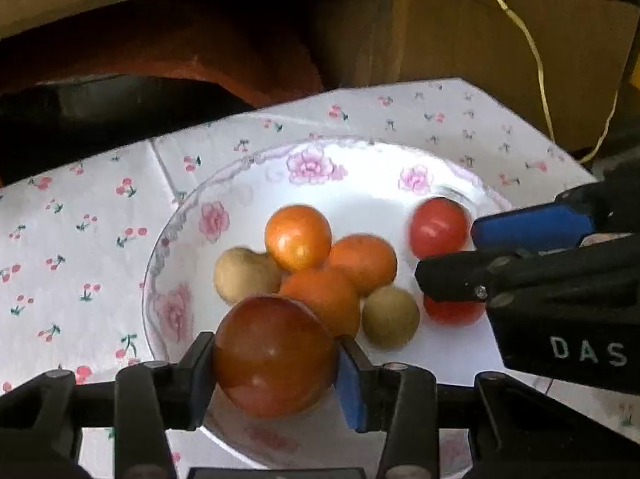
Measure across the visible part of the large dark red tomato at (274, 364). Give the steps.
Actual size: about 3.9 cm
Opposite edges: (274, 296), (274, 418)
Apparent size = 418 - 296 = 122 px
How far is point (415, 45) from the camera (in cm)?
34.8
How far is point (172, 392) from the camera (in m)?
0.105
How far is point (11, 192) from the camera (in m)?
0.265
